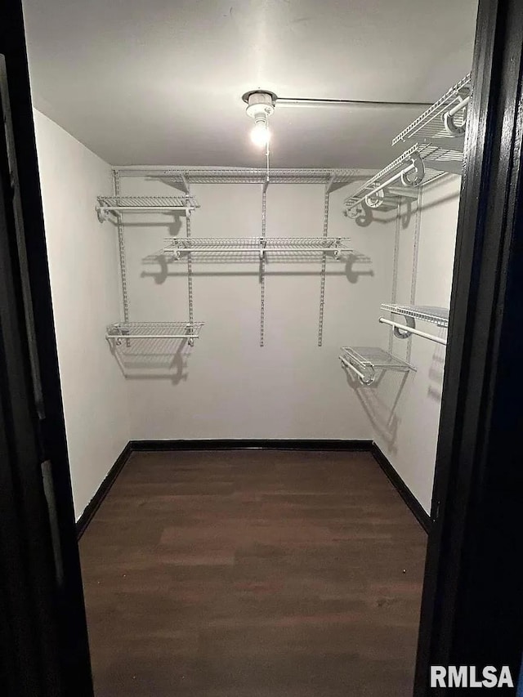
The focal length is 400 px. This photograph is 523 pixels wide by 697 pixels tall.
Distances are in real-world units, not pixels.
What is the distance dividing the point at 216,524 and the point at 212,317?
153 cm

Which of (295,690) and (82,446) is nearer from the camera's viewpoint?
(295,690)

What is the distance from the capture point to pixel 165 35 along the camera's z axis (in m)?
1.24

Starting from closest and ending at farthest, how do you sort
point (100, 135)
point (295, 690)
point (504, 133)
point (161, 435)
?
point (504, 133)
point (295, 690)
point (100, 135)
point (161, 435)

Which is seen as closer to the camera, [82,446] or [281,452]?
[82,446]

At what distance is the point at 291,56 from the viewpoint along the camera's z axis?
1361 millimetres

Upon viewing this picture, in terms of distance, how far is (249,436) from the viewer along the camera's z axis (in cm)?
339

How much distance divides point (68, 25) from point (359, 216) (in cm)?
230

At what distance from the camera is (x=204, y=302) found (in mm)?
3160

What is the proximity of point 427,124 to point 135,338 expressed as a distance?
239 cm

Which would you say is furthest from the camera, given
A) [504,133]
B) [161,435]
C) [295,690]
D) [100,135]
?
[161,435]

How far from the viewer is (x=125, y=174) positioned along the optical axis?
2932 millimetres

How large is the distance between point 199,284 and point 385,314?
149cm

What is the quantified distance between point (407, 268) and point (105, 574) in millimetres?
2604

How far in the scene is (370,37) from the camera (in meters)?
1.25

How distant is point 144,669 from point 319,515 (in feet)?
4.25

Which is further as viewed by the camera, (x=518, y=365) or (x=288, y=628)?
(x=288, y=628)

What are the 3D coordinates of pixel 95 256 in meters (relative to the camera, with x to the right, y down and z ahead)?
(-1.10, -0.61, 2.63)

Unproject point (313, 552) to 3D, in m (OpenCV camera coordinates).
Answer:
(0.29, 1.12, 2.20)

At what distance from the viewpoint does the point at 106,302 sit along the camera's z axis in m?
2.84

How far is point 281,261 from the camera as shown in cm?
312

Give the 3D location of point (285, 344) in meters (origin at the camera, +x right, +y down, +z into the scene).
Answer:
(0.20, -0.03, 3.25)

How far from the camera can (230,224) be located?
305cm
